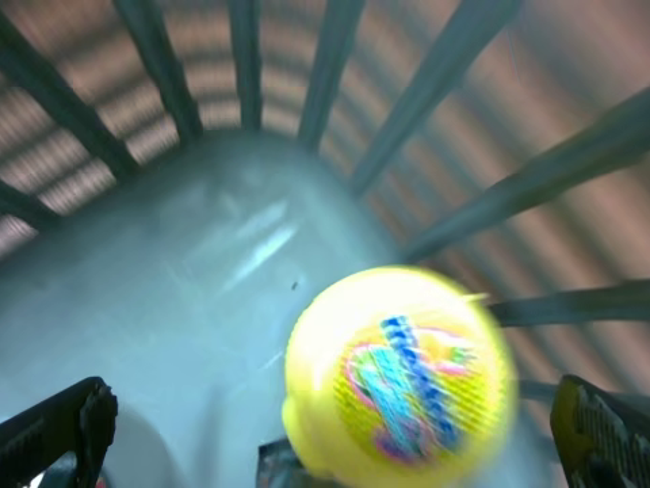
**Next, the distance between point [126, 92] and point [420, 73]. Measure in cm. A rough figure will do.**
10

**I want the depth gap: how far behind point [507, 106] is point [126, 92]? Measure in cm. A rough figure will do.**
5

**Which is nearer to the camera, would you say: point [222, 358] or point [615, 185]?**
point [615, 185]

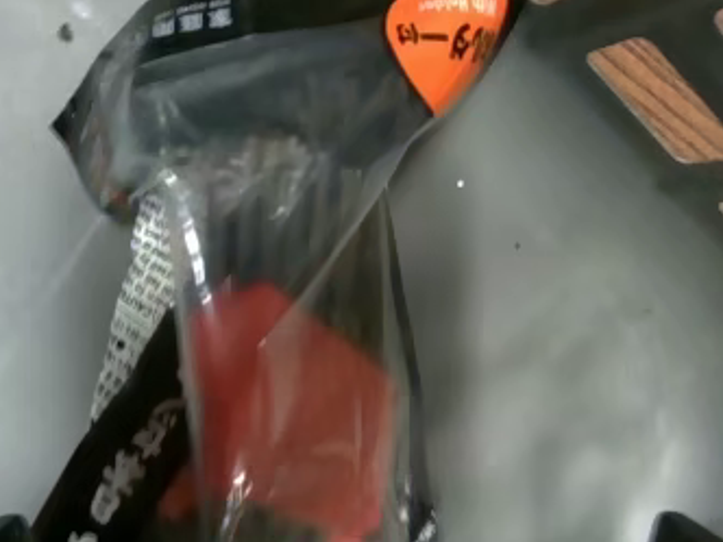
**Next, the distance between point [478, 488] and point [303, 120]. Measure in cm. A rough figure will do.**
9

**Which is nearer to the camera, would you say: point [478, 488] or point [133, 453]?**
point [133, 453]

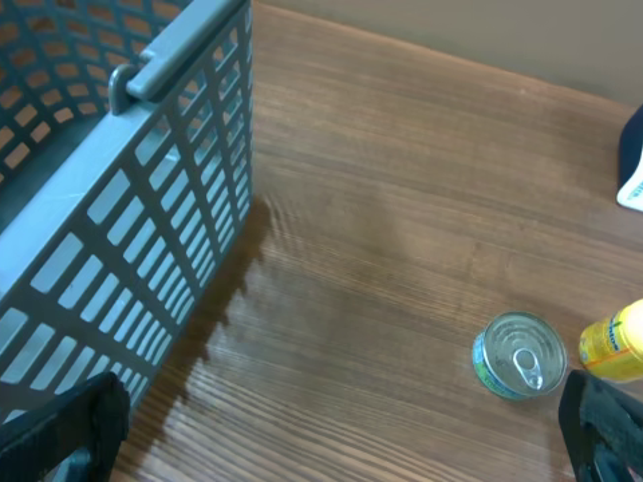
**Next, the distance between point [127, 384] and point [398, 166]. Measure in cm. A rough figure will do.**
35

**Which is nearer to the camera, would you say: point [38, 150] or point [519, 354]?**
point [519, 354]

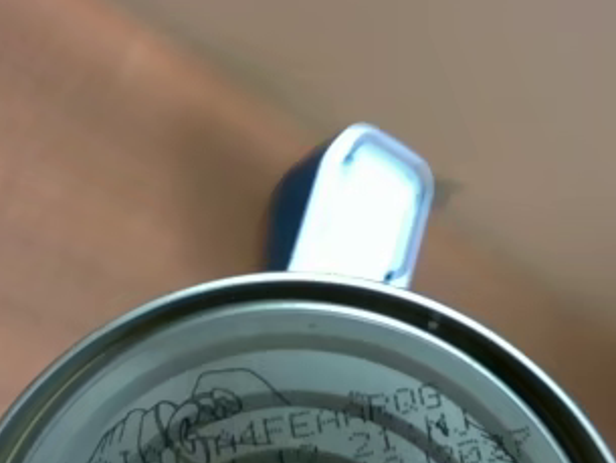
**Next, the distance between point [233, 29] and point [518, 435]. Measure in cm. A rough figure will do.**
45

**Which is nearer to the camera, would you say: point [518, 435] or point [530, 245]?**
point [518, 435]

